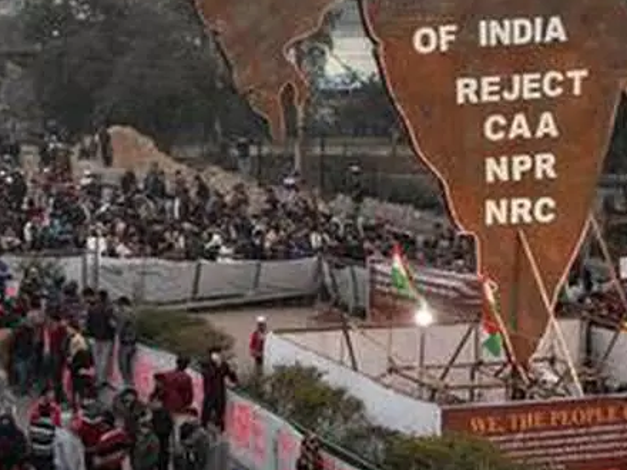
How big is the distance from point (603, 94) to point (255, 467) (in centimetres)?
557

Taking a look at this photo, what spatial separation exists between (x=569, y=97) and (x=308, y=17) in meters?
3.00

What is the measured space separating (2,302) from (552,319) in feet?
22.8

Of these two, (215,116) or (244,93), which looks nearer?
(244,93)

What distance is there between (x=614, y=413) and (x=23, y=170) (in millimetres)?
26571

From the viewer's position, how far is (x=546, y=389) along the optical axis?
66.4 feet

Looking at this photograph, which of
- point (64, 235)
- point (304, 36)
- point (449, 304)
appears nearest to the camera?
point (304, 36)

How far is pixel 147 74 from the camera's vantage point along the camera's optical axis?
47.5 meters

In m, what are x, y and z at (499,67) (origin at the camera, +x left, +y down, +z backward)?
(-1.92, -1.74, -20.00)

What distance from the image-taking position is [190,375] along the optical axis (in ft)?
63.0

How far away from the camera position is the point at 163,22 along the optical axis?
159ft

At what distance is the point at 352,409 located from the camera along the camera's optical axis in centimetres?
1821

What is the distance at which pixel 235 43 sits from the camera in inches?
753

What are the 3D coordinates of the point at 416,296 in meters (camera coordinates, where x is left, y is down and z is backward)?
(-1.17, 0.71, -22.01)

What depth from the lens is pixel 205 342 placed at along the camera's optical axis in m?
22.8

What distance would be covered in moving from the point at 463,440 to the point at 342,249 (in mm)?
14940

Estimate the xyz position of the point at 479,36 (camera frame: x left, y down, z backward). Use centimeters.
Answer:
(-171, -206, -1990)

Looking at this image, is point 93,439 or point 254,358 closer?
point 93,439

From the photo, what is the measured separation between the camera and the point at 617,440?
18.3 meters

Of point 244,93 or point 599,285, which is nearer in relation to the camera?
point 244,93

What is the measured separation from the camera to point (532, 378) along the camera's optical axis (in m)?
20.3

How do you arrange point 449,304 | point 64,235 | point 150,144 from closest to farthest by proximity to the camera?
point 449,304, point 64,235, point 150,144

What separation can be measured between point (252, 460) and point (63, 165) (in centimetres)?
2435
